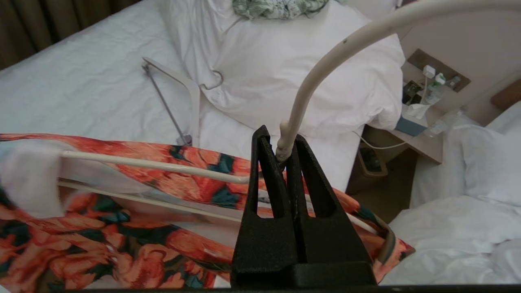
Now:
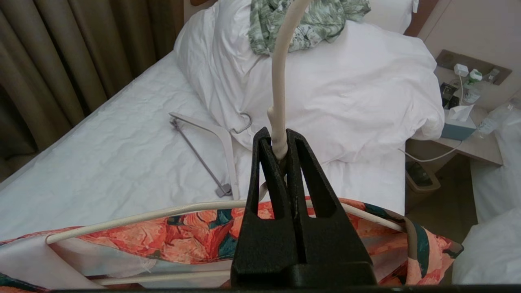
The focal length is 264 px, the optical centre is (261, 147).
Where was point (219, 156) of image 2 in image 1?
[186, 108]
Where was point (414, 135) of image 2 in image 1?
[371, 122]
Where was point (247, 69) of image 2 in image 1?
[226, 28]
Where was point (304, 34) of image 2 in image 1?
[285, 4]
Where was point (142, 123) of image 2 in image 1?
[113, 62]
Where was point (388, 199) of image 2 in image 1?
[337, 176]
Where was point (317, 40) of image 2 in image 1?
[296, 12]
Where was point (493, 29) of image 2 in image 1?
[464, 39]
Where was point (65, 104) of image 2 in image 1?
[31, 28]
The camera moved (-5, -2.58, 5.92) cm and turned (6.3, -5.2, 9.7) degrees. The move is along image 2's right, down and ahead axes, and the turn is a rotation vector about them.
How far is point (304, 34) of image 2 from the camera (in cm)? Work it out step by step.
Same point in image 1: (285, 4)
Lens distortion: small
Without the rotation = (285, 4) rotated by (-6.3, 5.2, -9.7) degrees = (286, 35)
Shift in x = 286 - 304 = -18 px
Pixels from centre = 286 - 261 = 25 px
Depth = (focal length * move right - pixels from centre * move ahead) / shift = (264 * (-5) - 25 * 5.92) / (-18) = (-1320 - 148) / (-18) = -1468 / (-18) = 81.6 cm
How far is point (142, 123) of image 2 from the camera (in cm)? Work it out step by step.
Same point in image 1: (113, 62)
Lens distortion: small
Without the rotation = (113, 62) rotated by (-6.3, 5.2, -9.7) degrees = (137, 118)
Shift in x = 137 - 142 = -5 px, too small to triangulate
Estimated depth: about 99.5 cm
